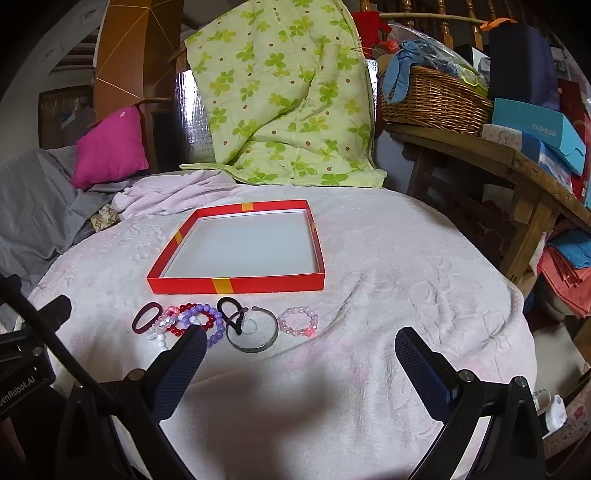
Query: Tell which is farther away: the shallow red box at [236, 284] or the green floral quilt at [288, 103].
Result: green floral quilt
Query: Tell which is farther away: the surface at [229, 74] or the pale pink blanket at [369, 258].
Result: surface at [229, 74]
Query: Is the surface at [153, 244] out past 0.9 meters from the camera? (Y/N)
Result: N
